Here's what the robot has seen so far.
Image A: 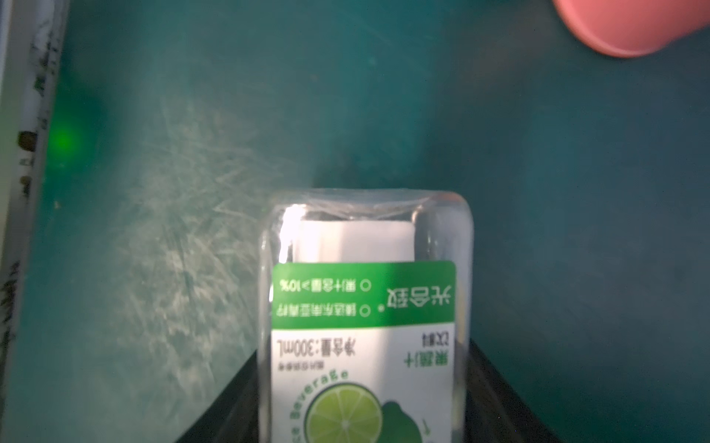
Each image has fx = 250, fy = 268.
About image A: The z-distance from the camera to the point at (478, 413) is 7.1 centimeters.
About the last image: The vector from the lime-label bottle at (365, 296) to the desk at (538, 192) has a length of 13.1 centimeters.
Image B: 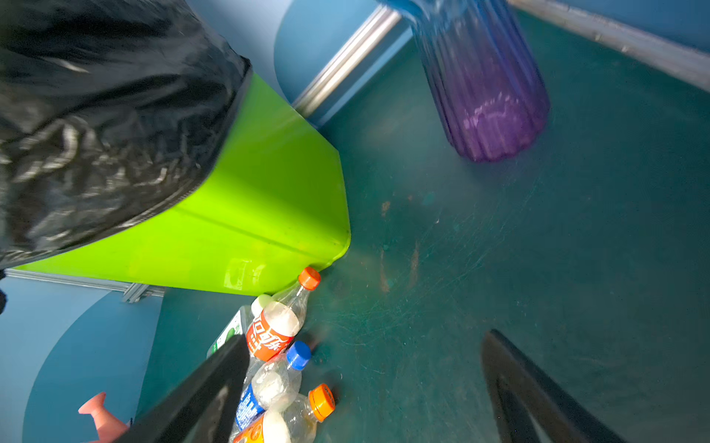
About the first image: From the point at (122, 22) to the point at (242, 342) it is 14.7 centimeters.
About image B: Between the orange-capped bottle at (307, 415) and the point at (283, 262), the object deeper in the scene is the point at (283, 262).
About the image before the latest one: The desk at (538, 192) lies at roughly 14.1 centimeters from the camera.
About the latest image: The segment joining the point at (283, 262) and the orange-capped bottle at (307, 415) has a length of 17.2 centimeters.
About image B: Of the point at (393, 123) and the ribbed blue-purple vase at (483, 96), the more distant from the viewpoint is the point at (393, 123).
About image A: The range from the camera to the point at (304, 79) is 12.3 centimeters.
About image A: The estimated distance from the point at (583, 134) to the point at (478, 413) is 15.3 centimeters.
